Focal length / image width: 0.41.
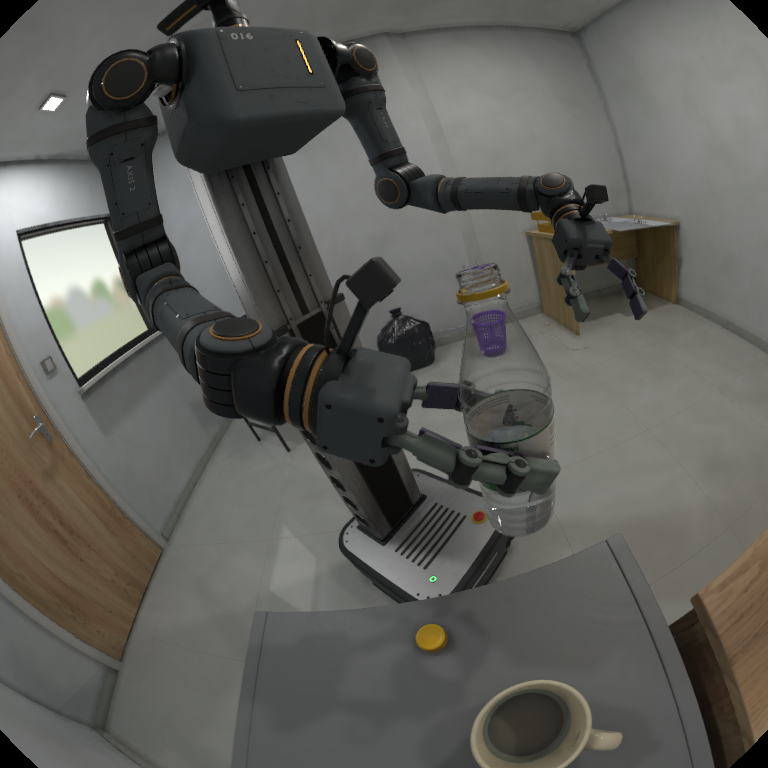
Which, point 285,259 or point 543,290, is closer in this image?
point 285,259

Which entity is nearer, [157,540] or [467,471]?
[467,471]

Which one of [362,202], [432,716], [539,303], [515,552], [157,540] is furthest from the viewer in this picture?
[539,303]

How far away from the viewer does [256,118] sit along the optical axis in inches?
10.88

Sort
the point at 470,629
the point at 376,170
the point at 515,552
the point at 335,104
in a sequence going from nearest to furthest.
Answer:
the point at 470,629, the point at 335,104, the point at 376,170, the point at 515,552

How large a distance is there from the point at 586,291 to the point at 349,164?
223.7cm

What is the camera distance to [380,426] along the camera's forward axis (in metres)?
0.181

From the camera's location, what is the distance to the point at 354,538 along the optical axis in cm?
91.2

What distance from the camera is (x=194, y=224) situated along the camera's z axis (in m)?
1.892

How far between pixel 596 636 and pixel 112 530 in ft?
6.433

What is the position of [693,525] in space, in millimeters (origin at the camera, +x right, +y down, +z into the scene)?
(1099, 503, 626)

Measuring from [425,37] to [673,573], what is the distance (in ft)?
11.004

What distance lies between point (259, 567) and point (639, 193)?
12.354 ft

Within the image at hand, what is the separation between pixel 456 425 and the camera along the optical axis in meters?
1.605

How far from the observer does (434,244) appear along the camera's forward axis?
6.836ft

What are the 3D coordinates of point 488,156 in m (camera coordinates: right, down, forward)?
(0.777, -1.692, 1.794)

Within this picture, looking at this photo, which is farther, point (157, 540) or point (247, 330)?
point (157, 540)

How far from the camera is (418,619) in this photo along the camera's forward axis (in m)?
0.266

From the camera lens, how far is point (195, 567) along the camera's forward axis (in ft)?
4.009

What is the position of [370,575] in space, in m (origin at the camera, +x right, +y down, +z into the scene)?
(-0.039, 0.556, 0.787)

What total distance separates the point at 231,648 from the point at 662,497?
1769 millimetres

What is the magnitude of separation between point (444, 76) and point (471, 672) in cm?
286.3

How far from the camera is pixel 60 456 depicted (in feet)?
2.988
